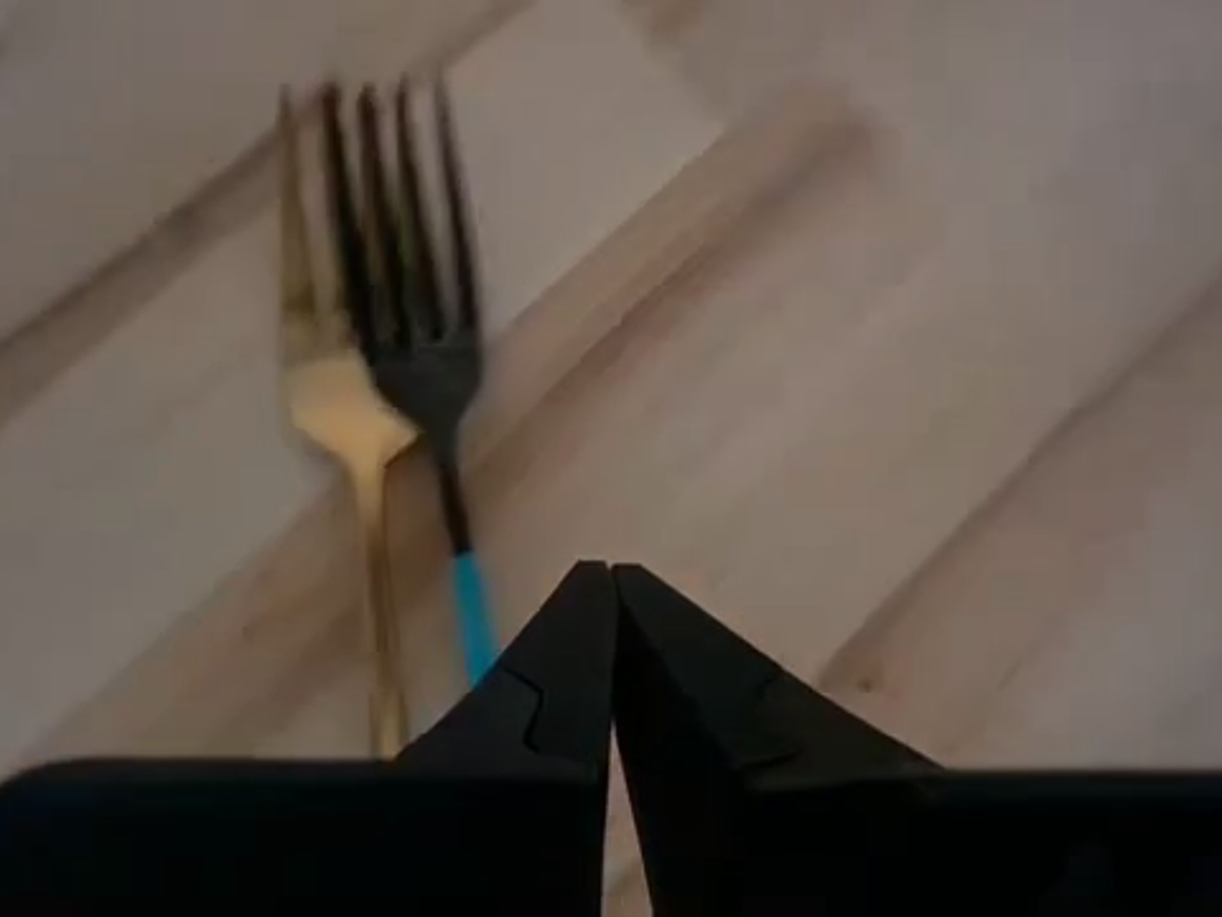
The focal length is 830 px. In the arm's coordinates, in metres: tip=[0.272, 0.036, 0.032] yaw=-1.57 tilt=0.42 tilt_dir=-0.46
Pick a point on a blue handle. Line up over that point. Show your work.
Blue handle: at (472, 615)
Going straight down, the gripper lands at: (553, 575)
Error right in the image ≈ -0.015 m
Error up in the image ≈ -0.007 m
Image right, in the arm's axes = (cos(yaw), sin(yaw)) = (cos(-1.57), sin(-1.57)) = (0.001, -1.000)
Image up, in the arm's axes = (-sin(yaw), cos(yaw)) = (1.000, 0.001)
Move = error right × image right + error up × image up = -0.015 × (0.001, -1.000) + (-0.007) × (1.000, 0.001) = (-0.007, 0.015) m
Goal = tip + move = (0.272, 0.036) + (-0.007, 0.015) = (0.265, 0.051) m
Distance to move = √((-0.007)² + 0.015²) = 0.017 m
Lined up before moving (within 0.02 m)? 0.017 < 0.02, so yes
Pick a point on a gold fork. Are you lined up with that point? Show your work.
Gold fork: at (347, 406)
Going straight down, the gripper lands at: (553, 575)
Error right in the image ≈ -0.037 m
Error up in the image ≈ 0.031 m
Image right, in the arm's axes = (cos(yaw), sin(yaw)) = (cos(-1.57), sin(-1.57)) = (0.001, -1.000)
Image up, in the arm's axes = (-sin(yaw), cos(yaw)) = (1.000, 0.001)
Move = error right × image right + error up × image up = -0.037 × (0.001, -1.000) + 0.031 × (1.000, 0.001) = (0.031, 0.037) m
Goal = tip + move = (0.272, 0.036) + (0.031, 0.037) = (0.303, 0.073) m
Distance to move = √(0.031² + 0.037²) = 0.048 m
Lined up (within 0.02 m)? 0.048 ≥ 0.02, so no
